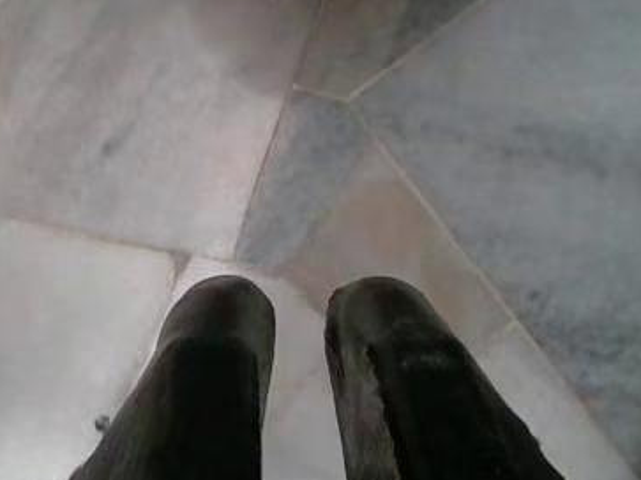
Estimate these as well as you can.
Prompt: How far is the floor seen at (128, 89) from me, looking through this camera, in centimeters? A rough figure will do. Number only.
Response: 65

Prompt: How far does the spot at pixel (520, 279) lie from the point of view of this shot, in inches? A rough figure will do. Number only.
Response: 27

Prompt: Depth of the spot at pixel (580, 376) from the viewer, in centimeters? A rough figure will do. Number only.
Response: 68

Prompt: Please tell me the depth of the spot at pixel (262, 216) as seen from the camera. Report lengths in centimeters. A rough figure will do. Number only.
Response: 66

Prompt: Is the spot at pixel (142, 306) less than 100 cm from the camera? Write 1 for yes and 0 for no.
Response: 1

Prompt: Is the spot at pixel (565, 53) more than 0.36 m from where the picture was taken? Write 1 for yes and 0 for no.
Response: 1

